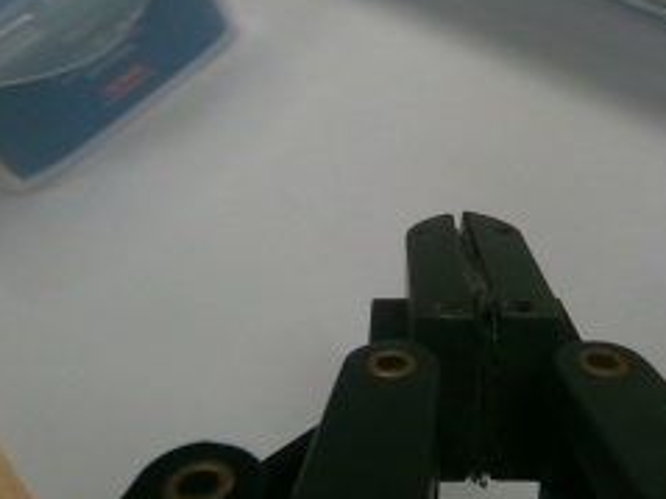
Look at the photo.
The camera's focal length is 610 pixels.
Looking through the camera, the container at (12, 23) is about 208 mm away.
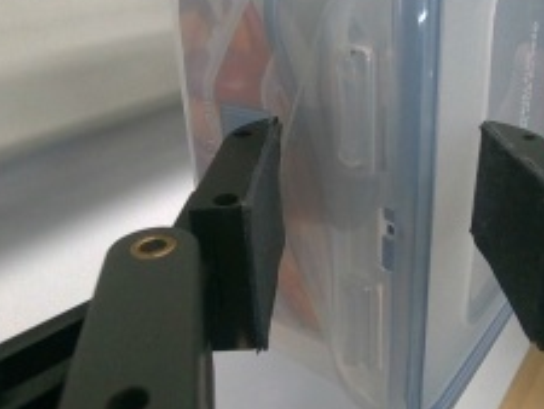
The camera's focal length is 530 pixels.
Looking through the camera, the surface at (240, 209) is about 83 mm away.
